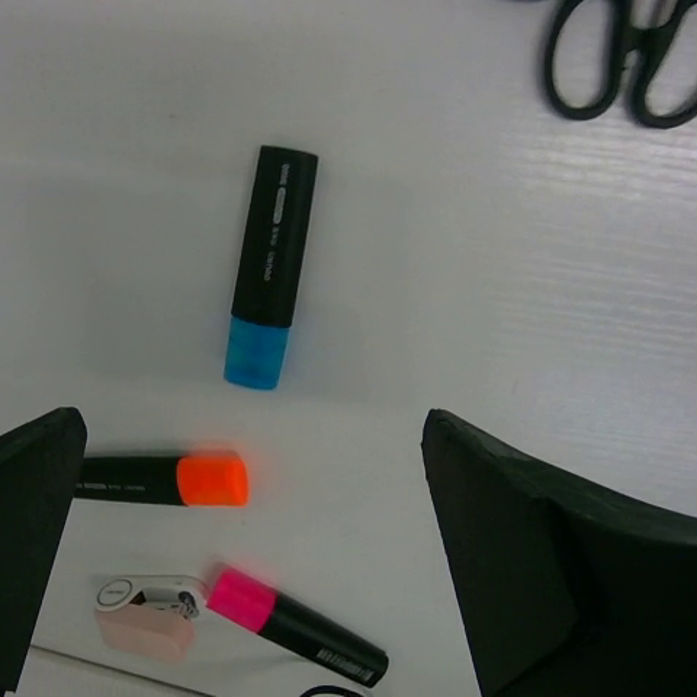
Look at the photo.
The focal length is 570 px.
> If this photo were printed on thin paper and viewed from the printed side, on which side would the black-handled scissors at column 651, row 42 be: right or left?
Right
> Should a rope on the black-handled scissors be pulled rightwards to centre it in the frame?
No
